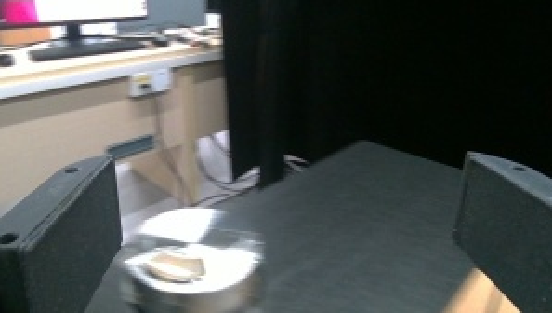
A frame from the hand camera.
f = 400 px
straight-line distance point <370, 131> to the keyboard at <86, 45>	1.09 m
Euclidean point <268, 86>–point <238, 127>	0.19 m
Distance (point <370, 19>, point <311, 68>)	0.27 m
